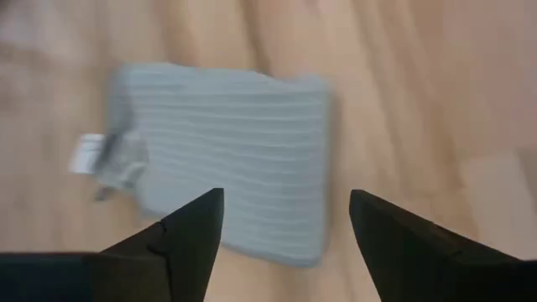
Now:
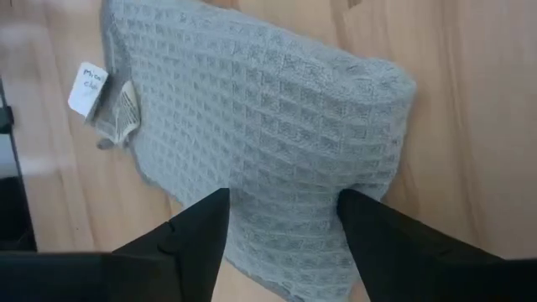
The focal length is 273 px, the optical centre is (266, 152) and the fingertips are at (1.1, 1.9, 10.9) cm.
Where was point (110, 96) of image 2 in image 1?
[113, 149]
